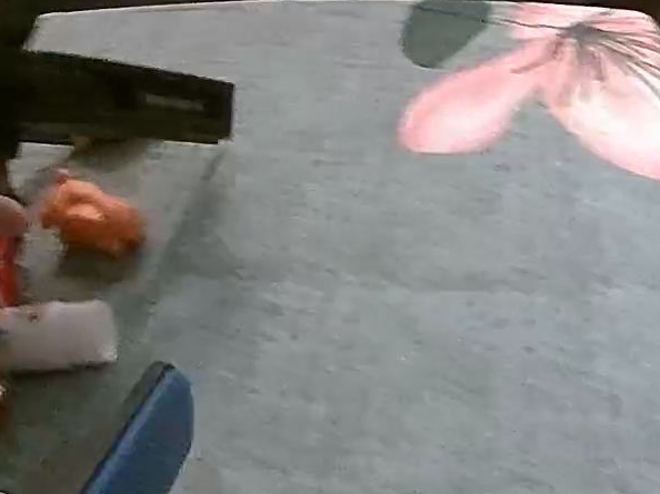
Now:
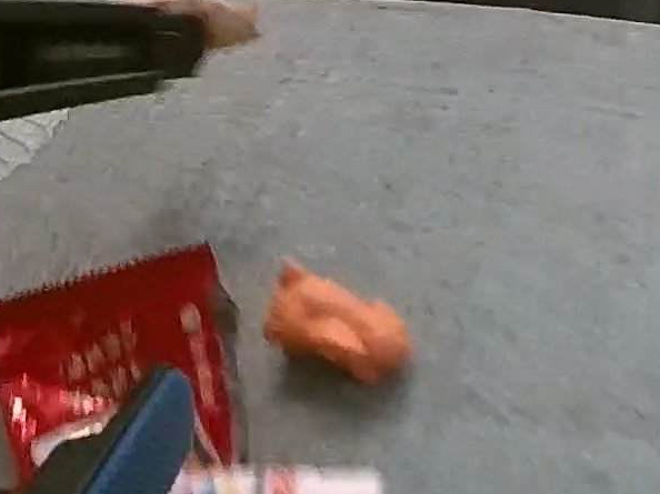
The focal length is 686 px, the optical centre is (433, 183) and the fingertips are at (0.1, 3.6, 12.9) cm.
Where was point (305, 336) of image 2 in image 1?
[65, 217]
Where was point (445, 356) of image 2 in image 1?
[174, 236]
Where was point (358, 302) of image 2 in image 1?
[106, 194]
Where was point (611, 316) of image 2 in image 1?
[304, 201]
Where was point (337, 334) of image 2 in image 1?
[88, 213]
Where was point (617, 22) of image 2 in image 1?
[364, 0]
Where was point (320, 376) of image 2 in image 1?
[85, 258]
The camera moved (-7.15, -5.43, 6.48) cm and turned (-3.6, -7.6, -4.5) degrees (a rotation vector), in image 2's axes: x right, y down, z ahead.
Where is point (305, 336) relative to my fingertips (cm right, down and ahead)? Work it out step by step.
In image 1: (65, 217)
Lens distortion: significant, but it mostly cancels in the depth
Corrected for the turn = (65, 217) rotated by (3.6, 7.6, 4.5) degrees = (175, 149)
Parallax in y = 149 − 336 = -187 px
Pixels from centre = 149 − 183 = -34 px
Depth = (focal length × move down − pixels from centre × move ahead) ÷ parallax = (686 × (-5.43) − (-34) × 6.48) ÷ (-187) = (-3724.98 − (-220.32)) ÷ (-187) = -3504.66 ÷ (-187) = 18.7 cm
Right of the camera ≈ -3.6 cm
Down from the camera ≈ 4.3 cm
Offset = (right, down, depth) − fingertips = (-3.6, 4.3, 18.7) − (0.1, 3.6, 12.9) = (-3.7, 0.7, 5.8) cm
Between the fingers? no
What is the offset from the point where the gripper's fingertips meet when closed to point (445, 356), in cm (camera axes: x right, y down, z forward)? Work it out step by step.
In image 1: (174, 236)
Lens distortion: significant, but it mostly cancels in the depth
Corrected for the turn = (174, 236) rotated by (3.6, 7.6, 4.5) degrees = (272, 175)
Parallax in y = 175 − 356 = -181 px
Pixels from centre = 175 − 183 = -8 px
Depth = (focal length × move down − pixels from centre × move ahead) ÷ parallax = (686 × (-5.43) − (-8) × 6.48) ÷ (-181) = (-3724.98 − (-51.84)) ÷ (-181) = -3673.14 ÷ (-181) = 20.3 cm
Right of the camera ≈ 0.3 cm
Down from the camera ≈ 5.3 cm
Offset = (right, down, depth) − fingertips = (0.3, 5.3, 20.3) − (0.1, 3.6, 12.9) = (0.2, 1.7, 7.4) cm
Between the fingers? no
